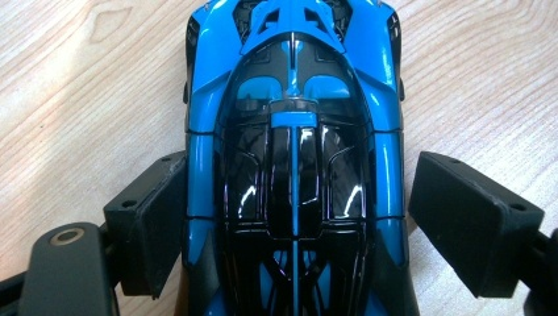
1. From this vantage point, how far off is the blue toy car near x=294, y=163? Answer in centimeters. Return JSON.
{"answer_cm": 6.9}
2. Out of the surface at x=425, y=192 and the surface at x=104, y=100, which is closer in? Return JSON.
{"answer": "surface at x=425, y=192"}
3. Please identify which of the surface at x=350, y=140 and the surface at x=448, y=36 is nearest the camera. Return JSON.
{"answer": "surface at x=350, y=140"}
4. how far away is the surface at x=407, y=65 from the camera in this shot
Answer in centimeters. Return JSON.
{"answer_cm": 11.0}
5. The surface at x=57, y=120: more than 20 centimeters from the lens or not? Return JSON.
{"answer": false}
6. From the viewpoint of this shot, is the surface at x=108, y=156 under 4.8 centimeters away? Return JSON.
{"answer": false}
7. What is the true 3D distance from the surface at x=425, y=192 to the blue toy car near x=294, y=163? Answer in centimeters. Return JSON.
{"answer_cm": 4.2}
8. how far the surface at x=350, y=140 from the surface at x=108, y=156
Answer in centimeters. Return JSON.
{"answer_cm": 9.1}
